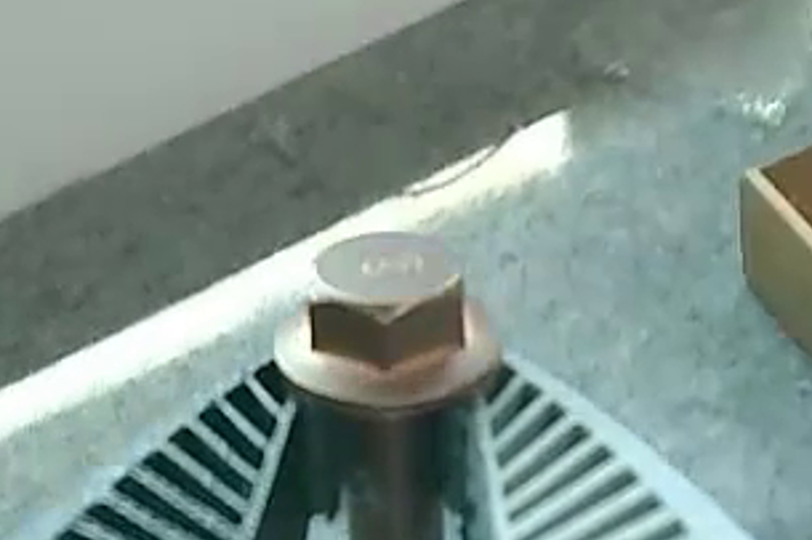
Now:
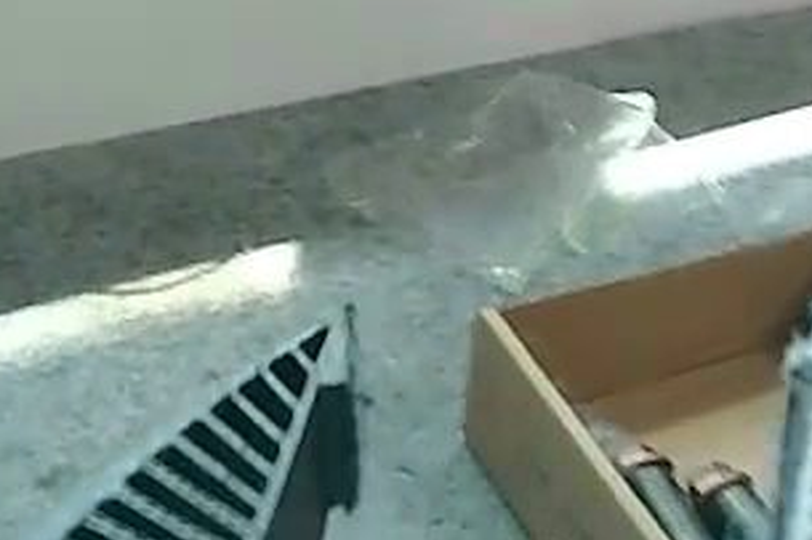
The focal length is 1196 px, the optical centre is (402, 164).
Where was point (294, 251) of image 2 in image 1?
[562, 122]
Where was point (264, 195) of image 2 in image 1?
[525, 70]
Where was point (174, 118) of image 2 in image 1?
[426, 11]
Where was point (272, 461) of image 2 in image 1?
on the gripper
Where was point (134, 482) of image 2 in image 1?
on the gripper
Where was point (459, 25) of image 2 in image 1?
out of view
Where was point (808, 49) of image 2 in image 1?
out of view
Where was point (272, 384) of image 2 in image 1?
on the gripper
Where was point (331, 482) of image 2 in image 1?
on the gripper
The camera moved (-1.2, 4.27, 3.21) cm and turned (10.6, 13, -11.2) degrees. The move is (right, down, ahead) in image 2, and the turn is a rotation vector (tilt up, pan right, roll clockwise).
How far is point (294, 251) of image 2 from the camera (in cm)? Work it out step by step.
Match in image 1: (562, 122)
Lens distortion: small
Without the rotation = (562, 122) rotated by (-10.6, -13, 11.2) degrees = (274, 349)
Disparity in y = 349 - 251 = 98 px
Pixels from centre = 349 - 164 = 185 px
Depth = (focal length * move down - pixels from centre * move ahead) / disparity = (1196 * 4.27 - 185 * 3.21) / 98 = (5106.92 - 593.85) / 98 = 4513.07 / 98 = 46.1 cm
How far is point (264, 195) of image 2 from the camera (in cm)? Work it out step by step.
Match in image 1: (525, 70)
Lens distortion: small
Without the rotation = (525, 70) rotated by (-10.6, -13, 11.2) degrees = (248, 291)
Disparity in y = 291 - 195 = 96 px
Pixels from centre = 291 - 164 = 127 px
Depth = (focal length * move down - pixels from centre * move ahead) / disparity = (1196 * 4.27 - 127 * 3.21) / 96 = (5106.92 - 407.67) / 96 = 4699.25 / 96 = 49.0 cm
